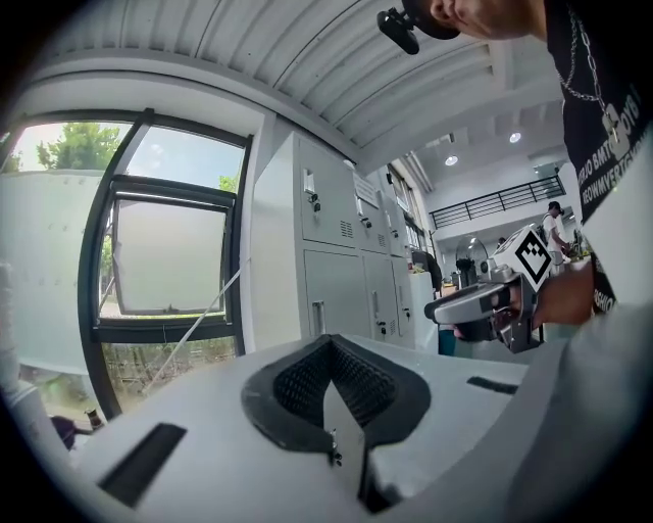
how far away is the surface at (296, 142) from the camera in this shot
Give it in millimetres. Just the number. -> 491
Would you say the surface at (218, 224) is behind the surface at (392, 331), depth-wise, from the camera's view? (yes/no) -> Yes.
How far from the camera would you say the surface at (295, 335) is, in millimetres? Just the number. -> 389
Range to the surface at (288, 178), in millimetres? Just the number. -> 473
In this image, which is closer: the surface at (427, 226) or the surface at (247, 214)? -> surface at (247, 214)
